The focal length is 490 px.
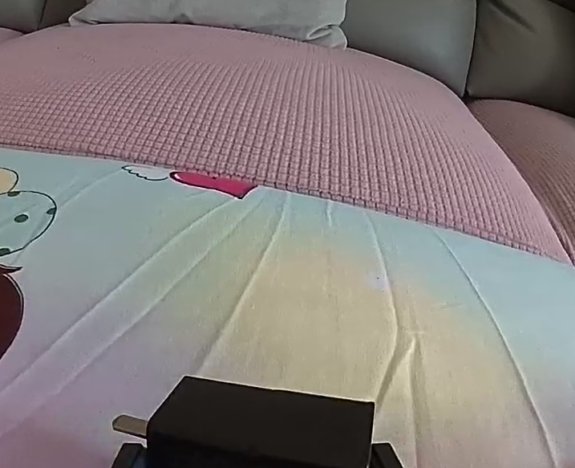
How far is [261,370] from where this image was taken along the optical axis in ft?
0.58

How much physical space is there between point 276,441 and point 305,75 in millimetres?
479

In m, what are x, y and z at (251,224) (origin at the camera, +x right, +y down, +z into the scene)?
(-0.019, -0.005, 0.259)

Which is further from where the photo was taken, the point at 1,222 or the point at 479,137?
the point at 479,137

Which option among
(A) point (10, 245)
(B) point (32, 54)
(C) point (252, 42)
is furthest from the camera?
(C) point (252, 42)

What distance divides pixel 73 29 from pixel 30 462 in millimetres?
647

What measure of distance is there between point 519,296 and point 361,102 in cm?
29.4

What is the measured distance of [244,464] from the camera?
0.309 feet

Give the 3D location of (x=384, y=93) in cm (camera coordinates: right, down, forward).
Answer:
(10.8, -16.0, 53.1)

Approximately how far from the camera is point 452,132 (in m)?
0.49

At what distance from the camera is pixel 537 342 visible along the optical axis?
222 mm

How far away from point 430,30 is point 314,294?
0.72 meters

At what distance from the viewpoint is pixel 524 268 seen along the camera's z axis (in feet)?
0.92

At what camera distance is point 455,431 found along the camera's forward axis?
0.557ft

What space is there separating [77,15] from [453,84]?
24.71 inches

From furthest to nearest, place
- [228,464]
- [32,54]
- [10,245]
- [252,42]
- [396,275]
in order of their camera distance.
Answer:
[252,42]
[32,54]
[396,275]
[10,245]
[228,464]

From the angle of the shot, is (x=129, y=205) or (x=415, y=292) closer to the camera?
(x=415, y=292)

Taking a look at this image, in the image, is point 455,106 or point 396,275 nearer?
point 396,275

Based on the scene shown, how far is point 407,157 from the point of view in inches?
15.67

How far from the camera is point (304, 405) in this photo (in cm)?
10.9

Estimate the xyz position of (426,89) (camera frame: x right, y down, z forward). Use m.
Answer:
(0.189, -0.202, 0.639)

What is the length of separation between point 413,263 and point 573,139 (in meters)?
0.53

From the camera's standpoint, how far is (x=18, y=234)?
21.7 cm
